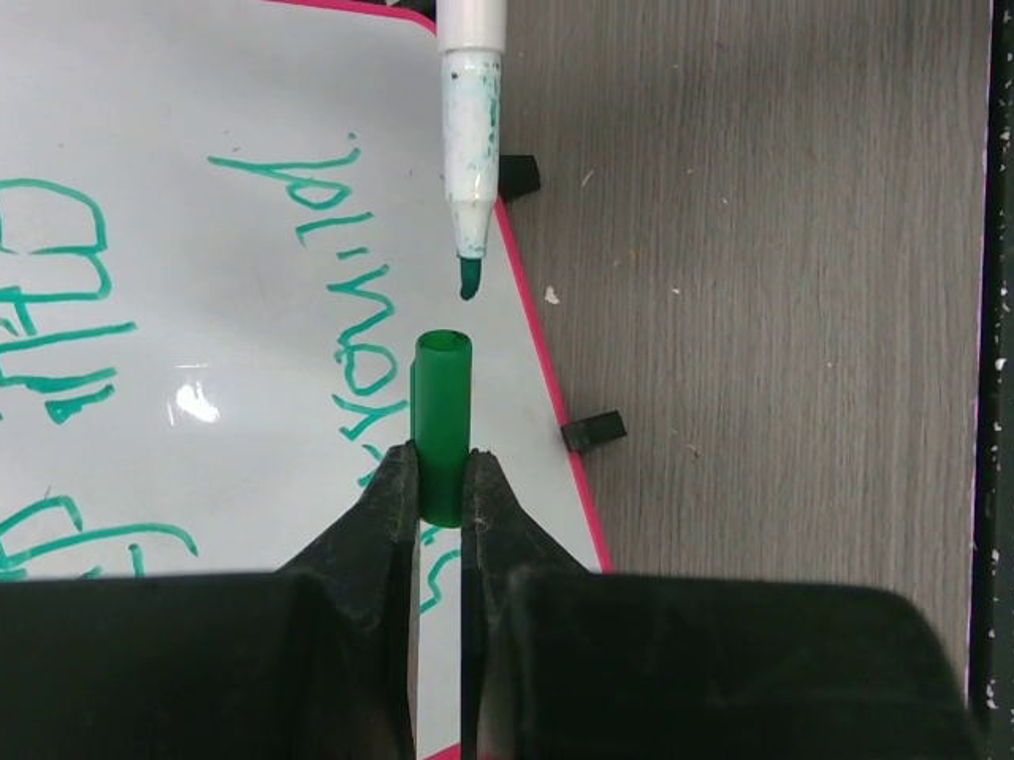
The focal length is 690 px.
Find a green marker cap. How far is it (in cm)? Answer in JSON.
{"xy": [442, 360], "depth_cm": 12.8}
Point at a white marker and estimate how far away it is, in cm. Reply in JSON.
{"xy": [471, 143], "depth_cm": 9.8}
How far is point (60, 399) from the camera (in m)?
0.235
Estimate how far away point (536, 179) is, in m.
0.358
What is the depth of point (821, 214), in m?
0.322
